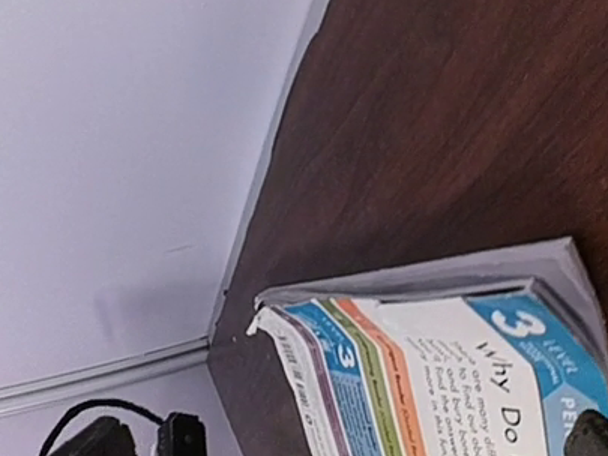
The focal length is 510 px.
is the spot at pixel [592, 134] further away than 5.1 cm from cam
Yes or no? yes
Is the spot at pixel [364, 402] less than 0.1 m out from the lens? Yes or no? no
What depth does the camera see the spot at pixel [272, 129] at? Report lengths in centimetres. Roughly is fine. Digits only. 28
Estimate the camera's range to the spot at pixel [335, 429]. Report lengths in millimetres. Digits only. 263
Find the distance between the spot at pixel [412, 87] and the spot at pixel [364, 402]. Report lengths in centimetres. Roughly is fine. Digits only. 14
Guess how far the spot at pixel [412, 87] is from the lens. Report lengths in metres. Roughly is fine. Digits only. 0.15
